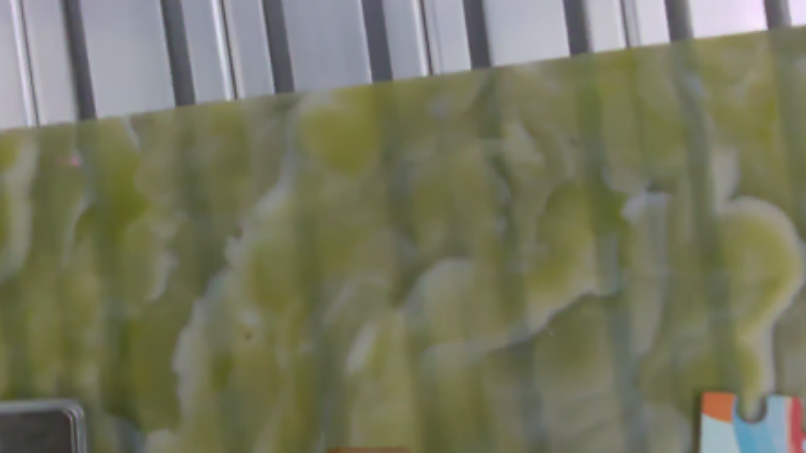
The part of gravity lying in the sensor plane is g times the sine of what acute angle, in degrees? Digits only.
5

